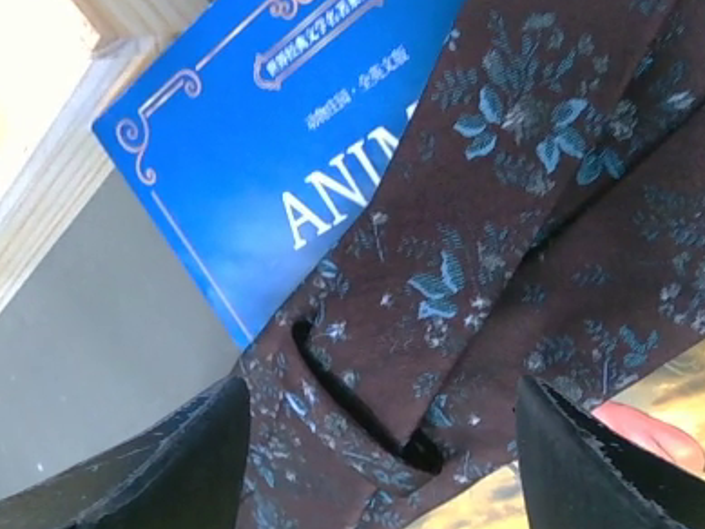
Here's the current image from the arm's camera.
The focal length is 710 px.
<question>Distance between point (430, 214) and point (189, 348) please
Use inches. Leave out the unit.</question>
<answer>5.3</answer>
<question>Camera distance of point (618, 249) (inches)? Leave out the unit.</question>
<answer>5.4</answer>
<question>how far away is point (629, 394) from point (332, 194)
Use inches. Leave out the unit.</question>
<answer>3.2</answer>
<question>Could you estimate how far point (189, 348) is from the camera (inches)? Leave out the unit.</question>
<answer>9.9</answer>
<question>closer to camera: point (294, 15) or point (135, 473)?</question>
<answer>point (135, 473)</answer>
<question>So how far away from us is point (332, 194) in this picture (inches)? Leave out the unit.</question>
<answer>6.6</answer>
<question>Let me know the depth of point (430, 214). Use inches. Leave out the unit.</question>
<answer>5.7</answer>
